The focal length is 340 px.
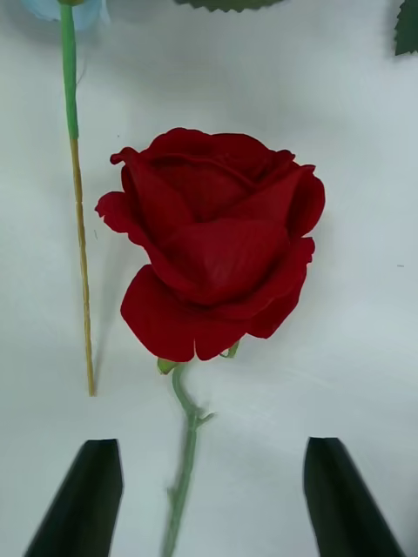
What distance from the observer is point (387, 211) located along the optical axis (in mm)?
162

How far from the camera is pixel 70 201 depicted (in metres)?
0.173

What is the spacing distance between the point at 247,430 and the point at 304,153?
14.9 centimetres

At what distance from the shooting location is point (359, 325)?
0.174m

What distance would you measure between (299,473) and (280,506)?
26 millimetres

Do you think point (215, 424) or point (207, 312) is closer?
point (207, 312)

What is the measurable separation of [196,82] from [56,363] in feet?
0.537

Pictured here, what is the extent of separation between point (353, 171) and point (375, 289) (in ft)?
0.193

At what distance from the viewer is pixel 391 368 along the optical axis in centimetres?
17.8

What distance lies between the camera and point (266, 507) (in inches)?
7.91

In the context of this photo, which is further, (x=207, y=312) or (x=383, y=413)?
(x=383, y=413)

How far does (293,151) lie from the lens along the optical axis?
16.0cm

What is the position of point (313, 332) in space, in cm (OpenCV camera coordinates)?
(5.7, 2.7, 17.7)

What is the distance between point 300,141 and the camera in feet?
0.520

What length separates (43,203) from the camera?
6.84 inches

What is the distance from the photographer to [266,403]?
187 mm

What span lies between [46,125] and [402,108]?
167mm

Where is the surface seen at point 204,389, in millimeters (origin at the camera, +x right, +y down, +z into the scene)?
(0, 60, 188)

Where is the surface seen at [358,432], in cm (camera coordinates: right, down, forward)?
(8.5, 8.4, 18.7)

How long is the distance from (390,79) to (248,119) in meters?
0.064

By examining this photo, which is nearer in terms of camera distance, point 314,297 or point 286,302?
point 286,302
